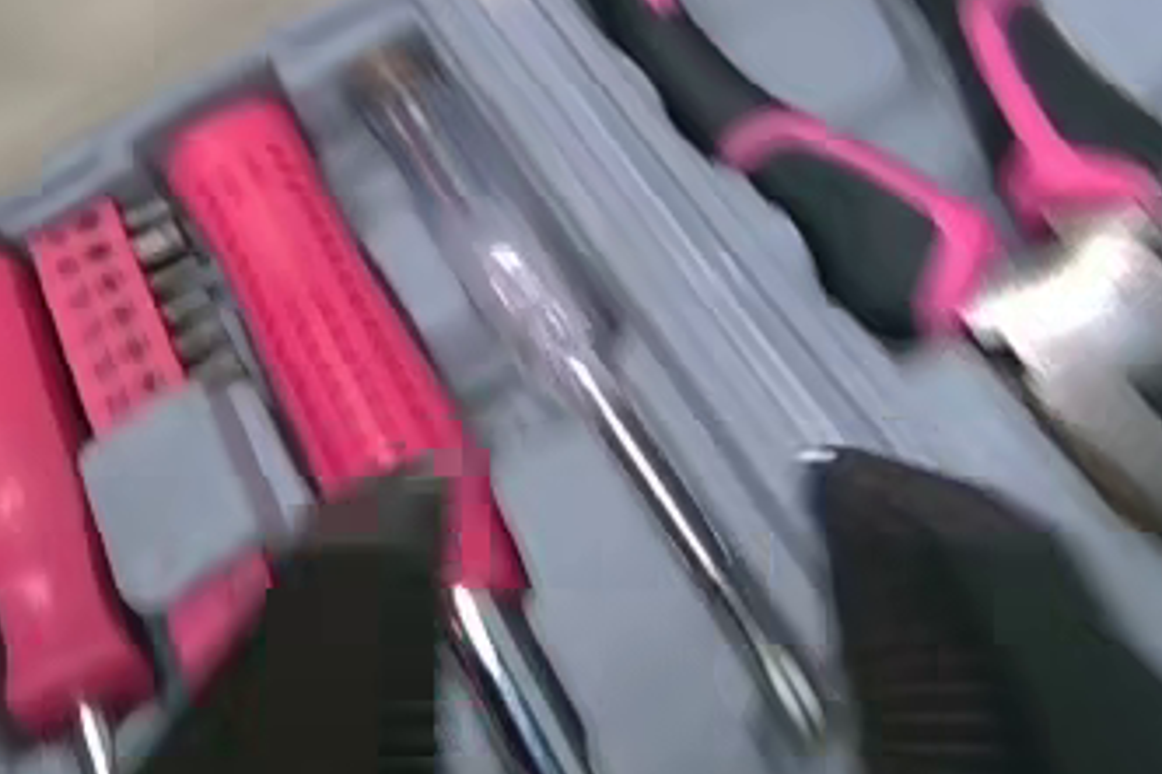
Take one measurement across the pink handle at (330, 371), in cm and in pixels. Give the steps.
Actual size ≈ 2.2 cm
Edges: (279, 401), (407, 329)
Size in pixels = sqrt((407 - 279)^2 + (401 - 329)^2) = 147 px
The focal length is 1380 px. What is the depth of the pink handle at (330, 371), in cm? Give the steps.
Depth = focal length * actual size / size in pixels = 1380 * 2.2 / 147 = 20.7 cm
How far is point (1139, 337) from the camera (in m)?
0.17
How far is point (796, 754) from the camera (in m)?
0.16
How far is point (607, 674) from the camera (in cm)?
16.9
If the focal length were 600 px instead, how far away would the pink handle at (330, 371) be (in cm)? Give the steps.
Depth = focal length * actual size / size in pixels = 600 * 2.2 / 147 = 9.0 cm
